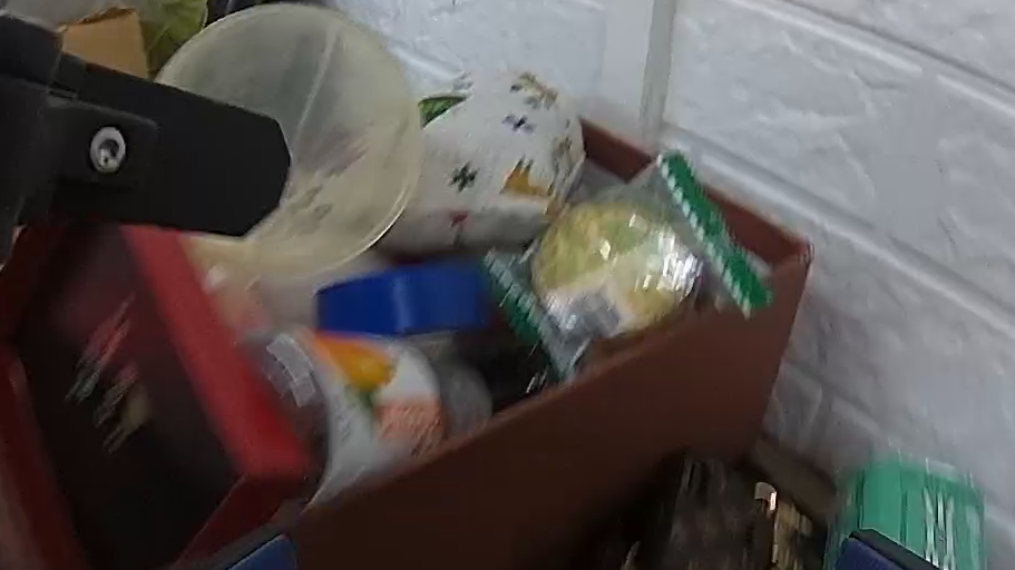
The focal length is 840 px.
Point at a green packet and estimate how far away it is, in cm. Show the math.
Position in the image: (636, 251)
Edge pixels: (523, 337), (725, 223)
Apparent span = √((725 - 523)² + (337 - 223)²) = 232 px
Actual span ≈ 7.6 cm
Distance from the camera = focal length · actual span / apparent span = 840 · 7.6 / 232 = 27.5 cm
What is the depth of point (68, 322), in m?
0.236
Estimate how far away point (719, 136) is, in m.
0.360
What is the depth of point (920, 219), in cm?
29.6
